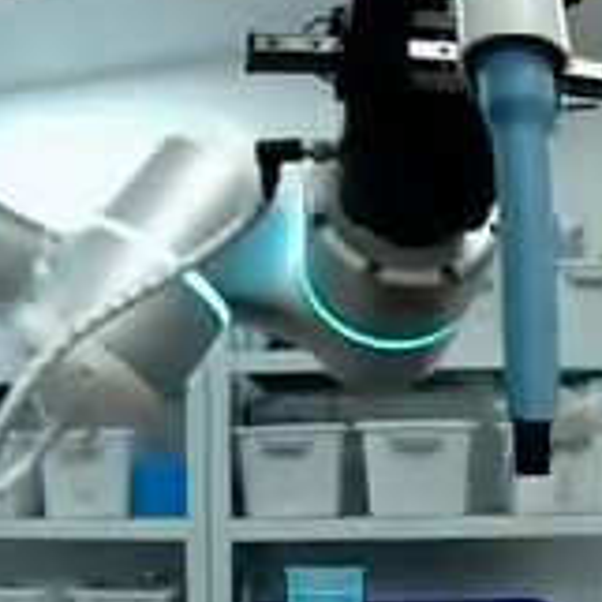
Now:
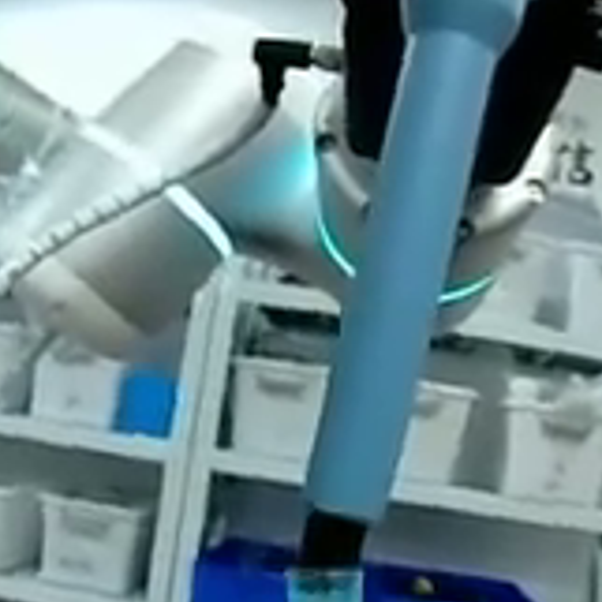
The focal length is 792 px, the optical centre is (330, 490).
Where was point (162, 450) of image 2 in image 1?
[181, 529]
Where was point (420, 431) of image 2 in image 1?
[428, 468]
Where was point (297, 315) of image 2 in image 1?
[287, 378]
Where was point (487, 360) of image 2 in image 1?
[477, 389]
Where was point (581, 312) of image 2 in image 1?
[558, 326]
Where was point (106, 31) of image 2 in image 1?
[53, 131]
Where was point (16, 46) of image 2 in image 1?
out of view
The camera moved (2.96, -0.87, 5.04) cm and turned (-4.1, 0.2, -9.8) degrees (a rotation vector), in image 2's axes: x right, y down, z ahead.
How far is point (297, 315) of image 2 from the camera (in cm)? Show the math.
Same point in image 1: (287, 378)
Lens distortion: small
With the camera's turn undone = (287, 378) rotated by (4.1, -0.2, 9.8) degrees = (308, 314)
Parallax in x = 308 - 297 = 11 px
Pixels from centre = 308 - 330 = -22 px
Depth = (focal length × move right - pixels from centre × move ahead) / parallax = (792 × 2.96 - (-22) × 5.04) / 11 = (2344.32 - (-110.88)) / 11 = 2455.2 / 11 = 223.2 cm
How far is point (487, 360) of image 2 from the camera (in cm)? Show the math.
Same point in image 1: (477, 389)
Lens distortion: small
With the camera's turn undone = (477, 389) rotated by (4.1, -0.2, 9.8) degrees = (496, 358)
Parallax in x = 496 - 487 = 9 px, too small to triangulate
Estimated depth ≈ 222.8 cm
